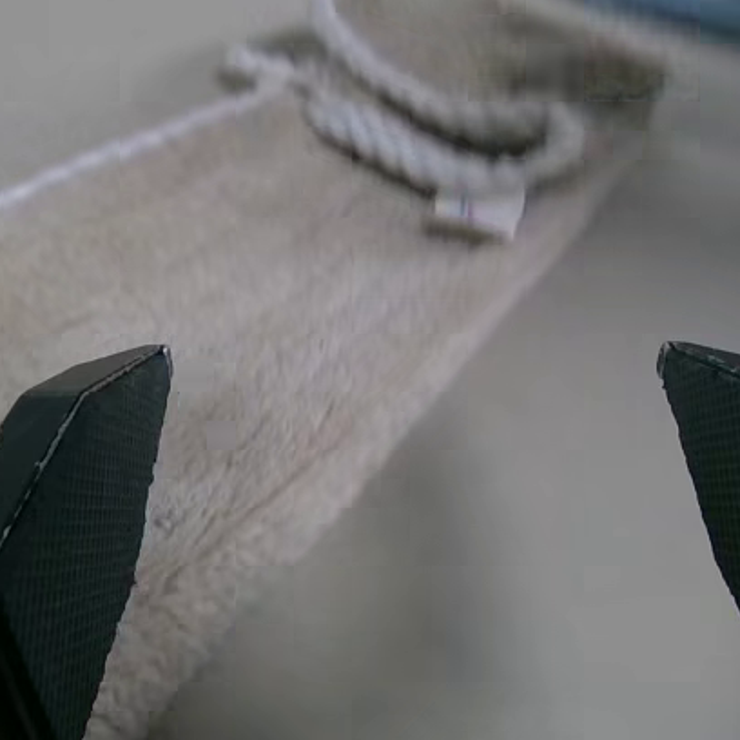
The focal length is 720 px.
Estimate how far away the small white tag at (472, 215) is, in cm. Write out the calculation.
Actual size ~ 2.8 cm
Edges: (430, 215), (521, 215)
Apparent size = 521 - 430 = 91 px
Depth = focal length * actual size / apparent size = 720 * 2.8 / 91 = 22.2 cm
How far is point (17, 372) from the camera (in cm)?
13.9
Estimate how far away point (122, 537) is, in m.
0.08
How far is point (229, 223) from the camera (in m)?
0.19
